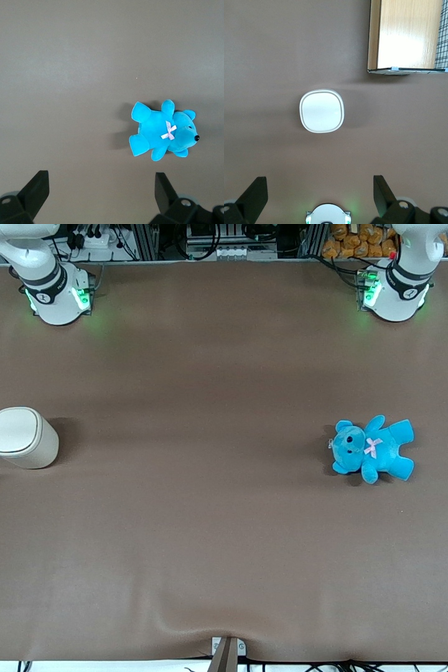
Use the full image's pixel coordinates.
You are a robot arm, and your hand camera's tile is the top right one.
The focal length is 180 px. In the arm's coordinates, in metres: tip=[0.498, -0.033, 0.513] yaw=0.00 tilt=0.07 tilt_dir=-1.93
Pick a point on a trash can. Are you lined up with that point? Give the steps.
Trash can: pixel (322, 111)
Going straight down, the gripper lands at: (333, 104)
Offset right in the picture ≈ -0.036 m
Offset up in the picture ≈ -0.019 m
Picture right, in the arm's axes = (cos(yaw), sin(yaw)) = (cos(0.00), sin(0.00)) = (1.000, 0.000)
Picture up, in the arm's axes = (-sin(yaw), cos(yaw)) = (0.000, 1.000)
Move = offset right · picture right + offset up · picture up = -0.036 · (1.000, 0.000) + (-0.019) · (0.000, 1.000) = (-0.036, -0.019) m
Target = tip + move = (0.498, -0.033) + (-0.036, -0.019) = (0.462, -0.052) m
Distance to move = √((-0.036)² + (-0.019)²) = 0.041 m
Lined up (within 0.02 m)? 0.041 ≥ 0.02, so no
